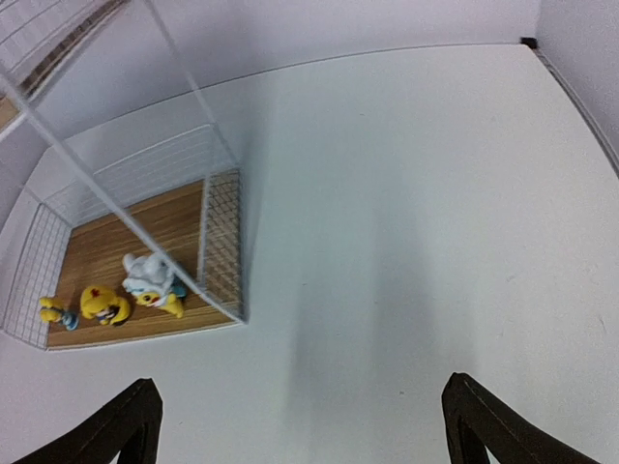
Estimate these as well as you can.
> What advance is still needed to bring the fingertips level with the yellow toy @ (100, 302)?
I'd say 15.5 cm.
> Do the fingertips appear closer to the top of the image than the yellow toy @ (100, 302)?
No.
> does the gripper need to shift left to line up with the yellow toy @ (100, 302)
Yes.
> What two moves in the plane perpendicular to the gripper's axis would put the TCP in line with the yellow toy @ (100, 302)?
Move 19.0 cm to the left and 9.1 cm down.
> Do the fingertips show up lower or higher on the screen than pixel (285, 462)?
In the camera image, the fingertips appear higher than pixel (285, 462).
